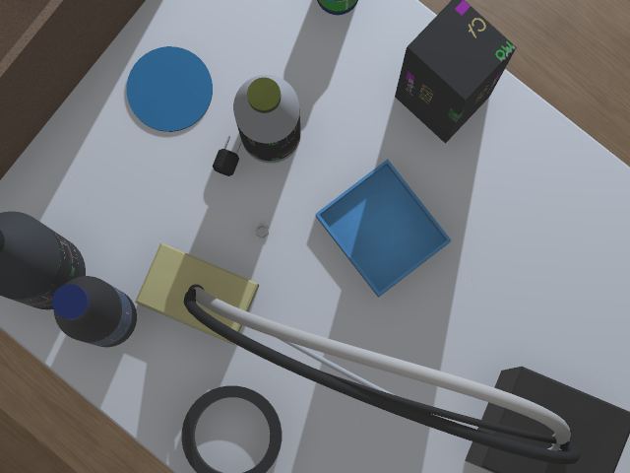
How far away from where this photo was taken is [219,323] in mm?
1349

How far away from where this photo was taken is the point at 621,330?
4.973 ft

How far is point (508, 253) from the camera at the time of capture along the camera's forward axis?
1525 millimetres

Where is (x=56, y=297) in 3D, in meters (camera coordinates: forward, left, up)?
(1.290, 0.222, -0.052)

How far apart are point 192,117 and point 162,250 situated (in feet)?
0.472

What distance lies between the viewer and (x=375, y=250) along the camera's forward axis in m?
1.523

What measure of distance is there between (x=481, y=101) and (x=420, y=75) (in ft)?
0.449

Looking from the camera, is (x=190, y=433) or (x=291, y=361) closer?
(x=291, y=361)

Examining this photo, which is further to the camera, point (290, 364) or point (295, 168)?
point (295, 168)

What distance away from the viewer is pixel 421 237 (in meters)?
1.524

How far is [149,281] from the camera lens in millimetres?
1494

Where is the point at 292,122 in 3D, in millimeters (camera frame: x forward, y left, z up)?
(1399, 21, 106)

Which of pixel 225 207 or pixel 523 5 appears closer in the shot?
pixel 225 207

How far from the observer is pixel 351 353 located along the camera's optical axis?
125.5 cm

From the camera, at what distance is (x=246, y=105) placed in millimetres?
1374

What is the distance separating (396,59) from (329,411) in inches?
14.40

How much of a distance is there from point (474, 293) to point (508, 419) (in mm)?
202
